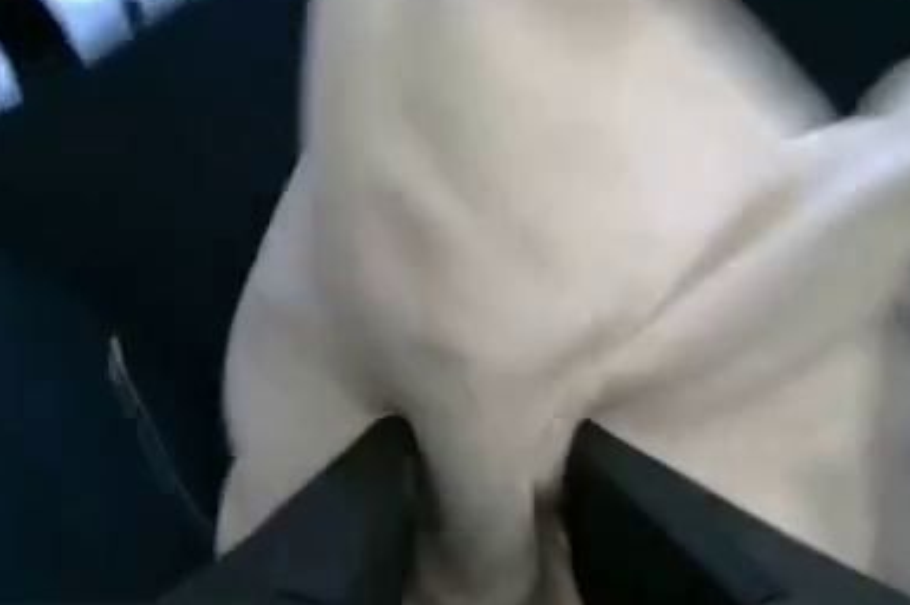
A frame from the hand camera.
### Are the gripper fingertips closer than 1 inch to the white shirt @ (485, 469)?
yes

